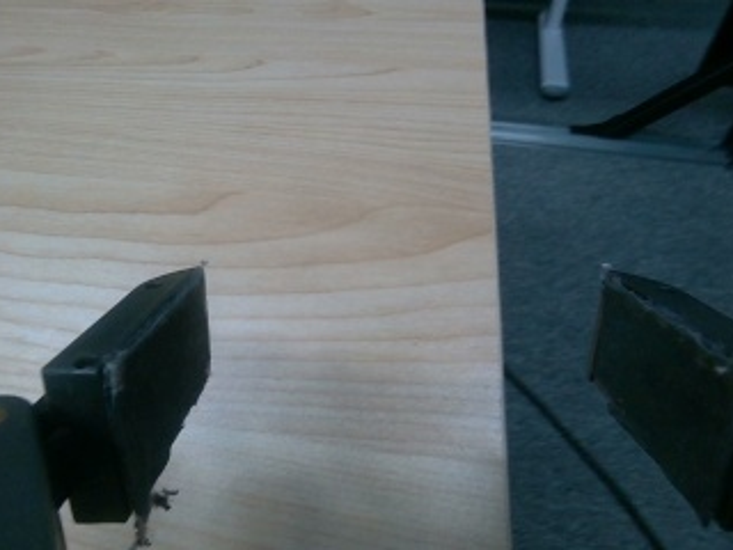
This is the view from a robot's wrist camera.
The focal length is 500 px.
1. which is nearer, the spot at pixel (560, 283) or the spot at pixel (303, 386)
The spot at pixel (303, 386).
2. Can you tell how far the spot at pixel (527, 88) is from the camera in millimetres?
About 1351 mm.
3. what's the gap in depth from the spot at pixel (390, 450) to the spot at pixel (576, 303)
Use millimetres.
About 803 mm.
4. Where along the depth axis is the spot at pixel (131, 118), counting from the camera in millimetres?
About 212 mm.
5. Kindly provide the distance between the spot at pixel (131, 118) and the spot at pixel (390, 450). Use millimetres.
About 180 mm.
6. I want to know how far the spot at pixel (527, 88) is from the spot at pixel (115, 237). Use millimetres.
About 1383 mm.
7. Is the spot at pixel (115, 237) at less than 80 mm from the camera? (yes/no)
No.
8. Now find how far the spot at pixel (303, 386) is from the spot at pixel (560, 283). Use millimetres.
About 906 mm.
